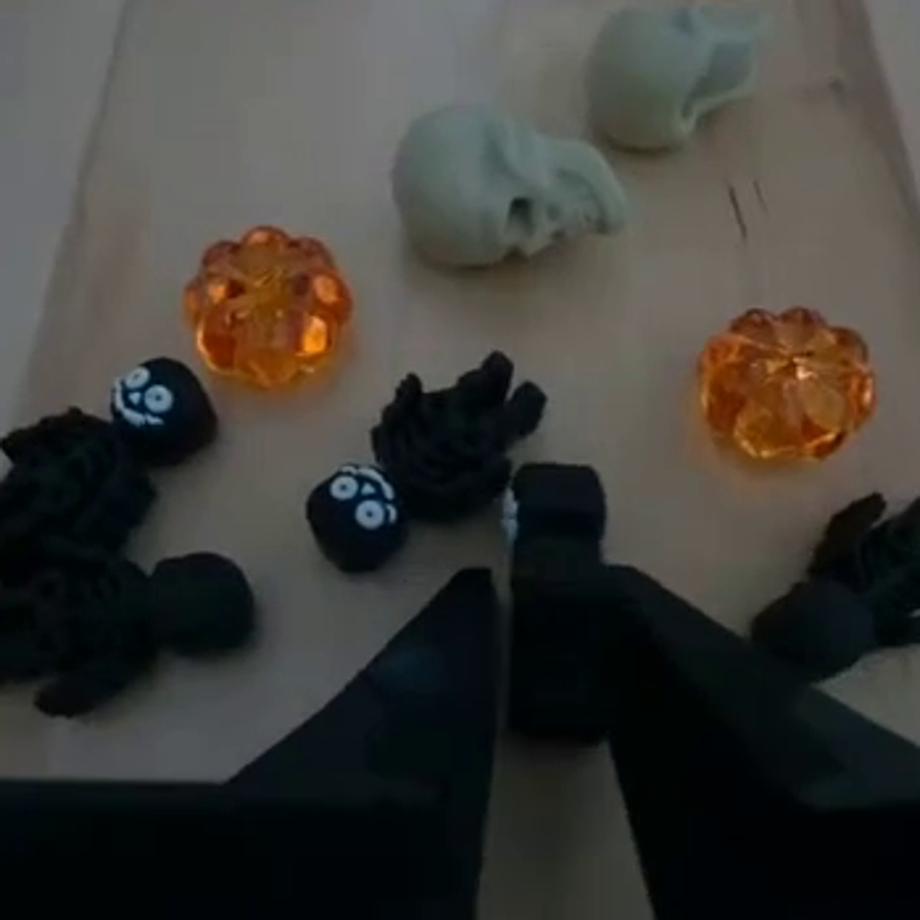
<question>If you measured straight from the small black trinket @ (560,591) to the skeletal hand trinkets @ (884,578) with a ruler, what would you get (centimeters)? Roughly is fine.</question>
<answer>Estimated: 4 cm.</answer>
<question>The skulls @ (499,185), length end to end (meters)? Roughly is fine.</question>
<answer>Estimated 0.03 m.</answer>
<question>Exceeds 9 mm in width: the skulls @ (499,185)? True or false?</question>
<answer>true</answer>
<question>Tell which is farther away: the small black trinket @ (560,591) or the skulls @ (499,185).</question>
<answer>Probably the skulls.</answer>
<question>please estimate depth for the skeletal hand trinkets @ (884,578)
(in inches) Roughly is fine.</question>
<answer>I'd estimate 4 in.</answer>
